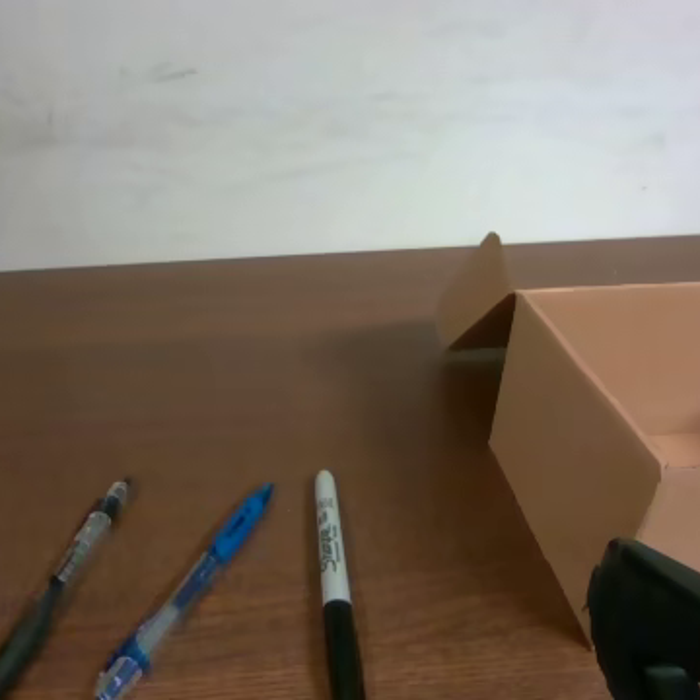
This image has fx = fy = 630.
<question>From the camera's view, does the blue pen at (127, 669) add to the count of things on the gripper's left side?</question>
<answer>yes</answer>
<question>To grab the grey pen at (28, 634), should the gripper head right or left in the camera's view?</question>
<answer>left</answer>
